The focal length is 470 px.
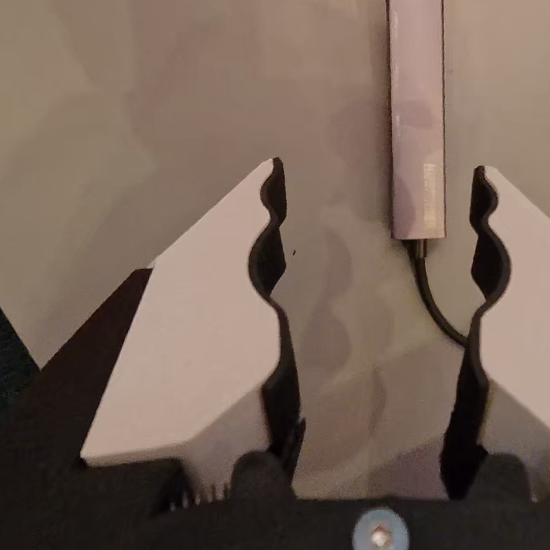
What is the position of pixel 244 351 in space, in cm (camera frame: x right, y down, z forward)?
(-0.4, 1.1, 7.9)

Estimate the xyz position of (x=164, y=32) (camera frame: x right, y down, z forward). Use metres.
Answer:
(-0.045, -0.103, 0.202)

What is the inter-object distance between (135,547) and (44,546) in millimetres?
13

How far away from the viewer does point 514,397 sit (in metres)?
0.065

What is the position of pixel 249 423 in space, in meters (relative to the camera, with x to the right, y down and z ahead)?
(-0.003, 0.020, 0.073)

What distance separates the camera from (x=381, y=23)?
0.181m

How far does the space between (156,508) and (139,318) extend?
0.033m

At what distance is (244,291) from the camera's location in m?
0.090

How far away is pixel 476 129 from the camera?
0.176 m

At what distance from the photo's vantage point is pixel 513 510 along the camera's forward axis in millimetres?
51

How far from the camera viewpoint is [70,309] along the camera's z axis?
0.218m

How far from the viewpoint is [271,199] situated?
0.121 m

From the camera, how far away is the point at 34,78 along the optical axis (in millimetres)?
215

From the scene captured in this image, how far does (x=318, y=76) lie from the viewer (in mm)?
189
